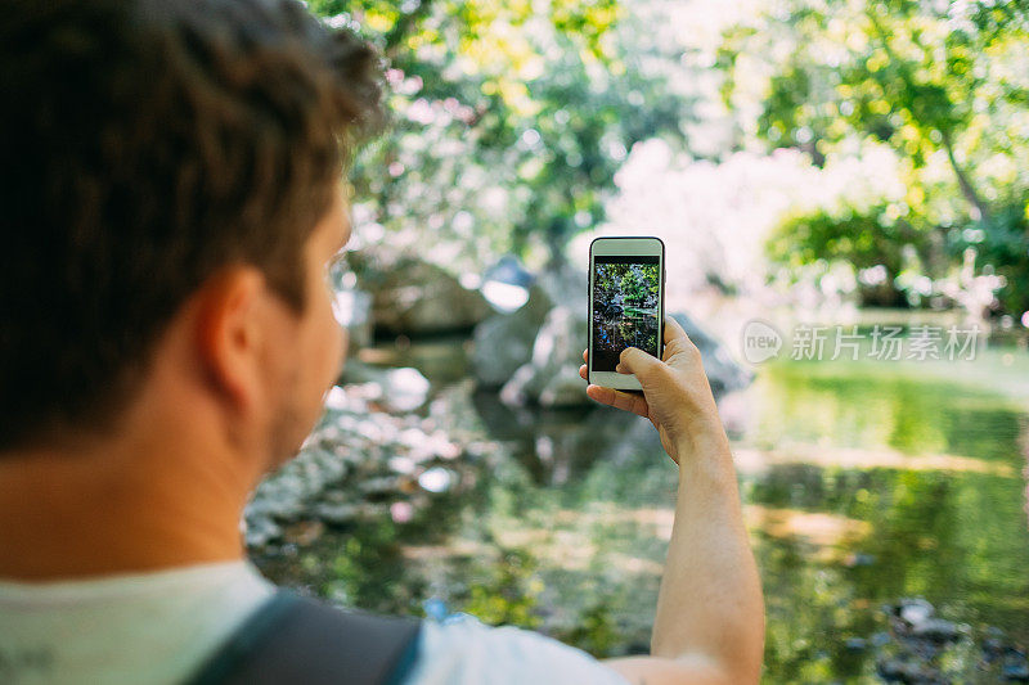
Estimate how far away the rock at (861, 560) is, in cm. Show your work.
Opposite edges: (843, 561), (875, 558)
Actual span ≈ 12.6 cm
Span in the image = √((875 - 843)² + (561 - 558)²) = 32 px
Focal length ≈ 830 px
Depth = focal length × actual span / span in the image = 830 × 12.6 / 32 = 326.8 cm
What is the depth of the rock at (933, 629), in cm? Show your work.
Opposite edges: (911, 627), (961, 637)
Actual span ≈ 16.3 cm
Span in the image = √((961 - 911)² + (637 - 627)²) = 51 px
Depth = focal length × actual span / span in the image = 830 × 16.3 / 51 = 265.3 cm
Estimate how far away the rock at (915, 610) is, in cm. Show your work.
Opposite edges: (896, 612), (935, 612)
Actual span ≈ 13.1 cm
Span in the image = 935 - 896 = 39 px
Depth = focal length × actual span / span in the image = 830 × 13.1 / 39 = 278.8 cm
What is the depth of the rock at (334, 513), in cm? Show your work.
Opposite edges: (312, 512), (361, 512)
Actual span ≈ 22.9 cm
Span in the image = 361 - 312 = 49 px
Depth = focal length × actual span / span in the image = 830 × 22.9 / 49 = 387.9 cm
